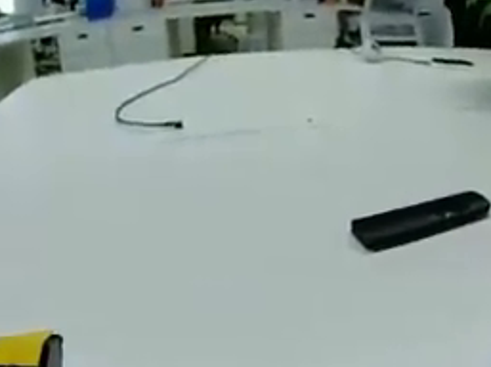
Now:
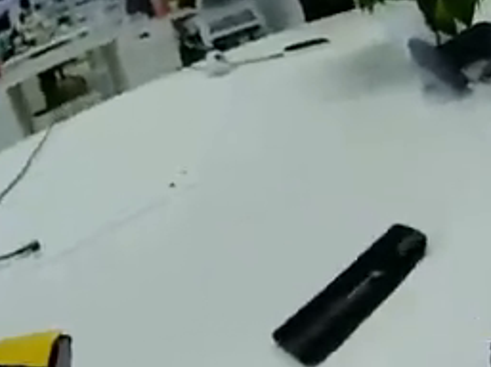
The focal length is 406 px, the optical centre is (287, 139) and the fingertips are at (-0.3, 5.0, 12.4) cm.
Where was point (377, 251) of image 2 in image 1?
[452, 201]
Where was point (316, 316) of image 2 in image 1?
[391, 222]
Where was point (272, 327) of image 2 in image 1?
[353, 217]
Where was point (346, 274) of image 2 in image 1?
[423, 205]
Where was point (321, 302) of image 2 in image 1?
[398, 215]
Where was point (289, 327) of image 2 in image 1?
[366, 221]
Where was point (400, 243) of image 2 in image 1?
[471, 203]
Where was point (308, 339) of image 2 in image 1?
[379, 236]
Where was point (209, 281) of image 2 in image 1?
[315, 183]
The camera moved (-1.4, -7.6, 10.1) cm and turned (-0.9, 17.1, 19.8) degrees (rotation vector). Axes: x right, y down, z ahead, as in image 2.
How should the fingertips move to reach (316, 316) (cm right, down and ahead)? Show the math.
Match in image 1: (391, 222)
Lens distortion: too large to triangulate
Depth by eye: about 27.5 cm
Right of the camera: about 2.1 cm
Down from the camera: about 12.8 cm
Offset = (right, down, depth) - fingertips = (2.1, 12.8, 27.5) - (-0.3, 5.0, 12.4) = (2.4, 7.8, 15.1) cm
If I closed now, would that point be between the fingertips? no
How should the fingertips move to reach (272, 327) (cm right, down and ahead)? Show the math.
Match in image 1: (353, 217)
Lens distortion: too large to triangulate
Depth by eye: about 28.9 cm
Right of the camera: about -1.2 cm
Down from the camera: about 14.5 cm
Offset = (right, down, depth) - fingertips = (-1.2, 14.5, 28.9) - (-0.3, 5.0, 12.4) = (-0.9, 9.5, 16.5) cm
If I closed now, would that point be between the fingertips? no
